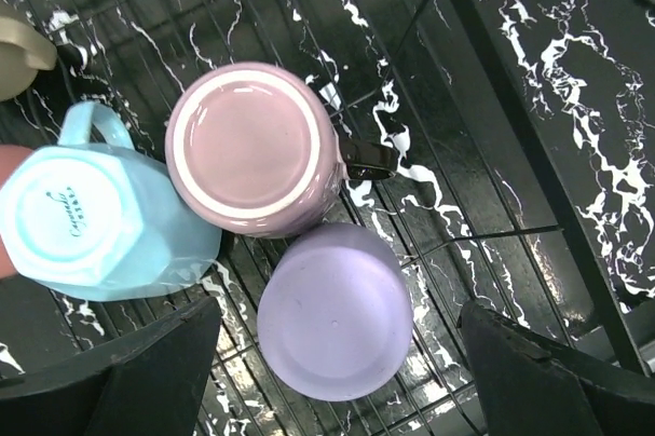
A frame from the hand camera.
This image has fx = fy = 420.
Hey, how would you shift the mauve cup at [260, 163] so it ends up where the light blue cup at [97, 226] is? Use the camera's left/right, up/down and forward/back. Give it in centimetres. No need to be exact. 6 left; 3 down; 3 back
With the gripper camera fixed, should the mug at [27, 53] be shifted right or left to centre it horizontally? right
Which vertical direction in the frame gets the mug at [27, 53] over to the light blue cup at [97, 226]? down
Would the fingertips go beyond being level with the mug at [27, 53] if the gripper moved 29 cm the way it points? Yes
